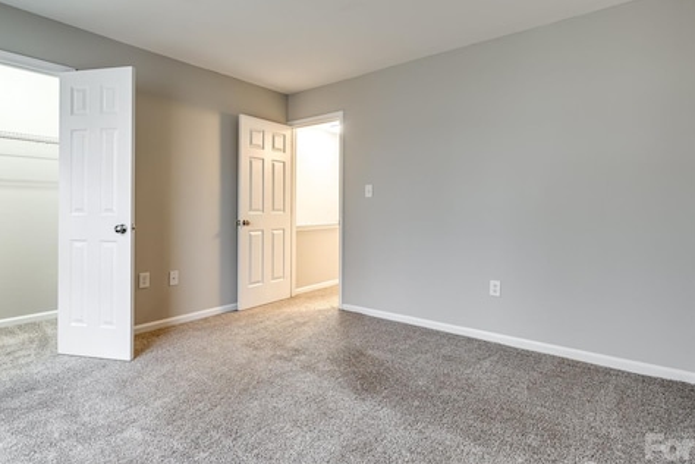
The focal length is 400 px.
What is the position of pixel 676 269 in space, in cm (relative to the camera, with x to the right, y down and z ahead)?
(195, 21, 249)

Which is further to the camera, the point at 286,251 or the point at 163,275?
the point at 286,251

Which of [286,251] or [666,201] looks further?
[286,251]

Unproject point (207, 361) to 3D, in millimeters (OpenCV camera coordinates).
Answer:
(-950, 864, 2677)

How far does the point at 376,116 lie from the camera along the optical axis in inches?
150

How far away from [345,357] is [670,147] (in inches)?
95.6

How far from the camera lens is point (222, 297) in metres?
3.93

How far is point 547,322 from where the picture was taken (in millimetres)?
2964

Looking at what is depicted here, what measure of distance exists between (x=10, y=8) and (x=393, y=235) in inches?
132

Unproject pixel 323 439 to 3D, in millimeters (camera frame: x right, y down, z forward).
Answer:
(-114, 916, 1823)

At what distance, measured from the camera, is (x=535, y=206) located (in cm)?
296

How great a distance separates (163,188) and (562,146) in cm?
318

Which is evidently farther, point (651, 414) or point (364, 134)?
point (364, 134)

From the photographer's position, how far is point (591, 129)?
8.91 feet

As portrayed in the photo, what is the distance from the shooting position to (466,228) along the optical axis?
3.30 meters

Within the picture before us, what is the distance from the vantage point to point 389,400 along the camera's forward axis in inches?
87.3

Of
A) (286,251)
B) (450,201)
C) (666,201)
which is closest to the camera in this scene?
(666,201)

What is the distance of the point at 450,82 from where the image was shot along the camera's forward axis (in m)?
3.32

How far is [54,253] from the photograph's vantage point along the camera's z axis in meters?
3.74

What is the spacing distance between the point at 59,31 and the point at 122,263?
175 cm

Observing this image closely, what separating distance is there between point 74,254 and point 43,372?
77 cm

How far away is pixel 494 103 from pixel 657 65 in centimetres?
98

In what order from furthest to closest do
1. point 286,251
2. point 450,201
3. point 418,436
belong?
1. point 286,251
2. point 450,201
3. point 418,436
